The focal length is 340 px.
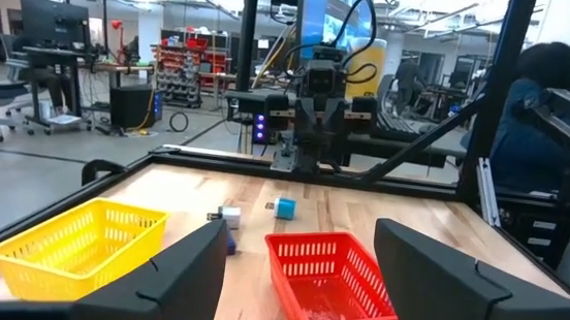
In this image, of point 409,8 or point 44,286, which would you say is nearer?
point 44,286

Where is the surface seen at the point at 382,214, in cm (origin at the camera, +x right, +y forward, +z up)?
(18.6, 64.1, -10.4)

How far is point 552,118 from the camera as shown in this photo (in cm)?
71.3

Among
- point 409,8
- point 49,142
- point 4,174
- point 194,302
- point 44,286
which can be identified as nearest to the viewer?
point 194,302

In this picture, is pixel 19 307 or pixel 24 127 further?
pixel 24 127

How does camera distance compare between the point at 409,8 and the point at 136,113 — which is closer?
the point at 409,8

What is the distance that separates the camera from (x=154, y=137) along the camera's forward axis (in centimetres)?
412.8

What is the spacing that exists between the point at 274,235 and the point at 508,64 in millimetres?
596

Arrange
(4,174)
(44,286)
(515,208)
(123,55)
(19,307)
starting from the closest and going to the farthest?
(19,307) → (44,286) → (515,208) → (4,174) → (123,55)

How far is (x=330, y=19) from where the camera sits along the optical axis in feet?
3.604

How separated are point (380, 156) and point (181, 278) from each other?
1.003 m

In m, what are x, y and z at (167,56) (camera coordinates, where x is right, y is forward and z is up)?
(-1.741, 4.942, 1.534)

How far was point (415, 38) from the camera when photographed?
3.946 metres

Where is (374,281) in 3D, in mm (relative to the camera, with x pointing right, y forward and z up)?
(93, 347, -127)

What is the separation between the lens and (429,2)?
378.8 cm

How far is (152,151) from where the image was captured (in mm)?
789

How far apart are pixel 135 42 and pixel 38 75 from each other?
1446 mm

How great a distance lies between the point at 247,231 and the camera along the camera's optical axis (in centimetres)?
51.2

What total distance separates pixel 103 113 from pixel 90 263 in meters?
4.567

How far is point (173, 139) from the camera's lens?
405.4 cm

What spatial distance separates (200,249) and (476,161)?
2.541 ft

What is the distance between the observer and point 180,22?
16.029 ft

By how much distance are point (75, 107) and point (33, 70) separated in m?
0.554
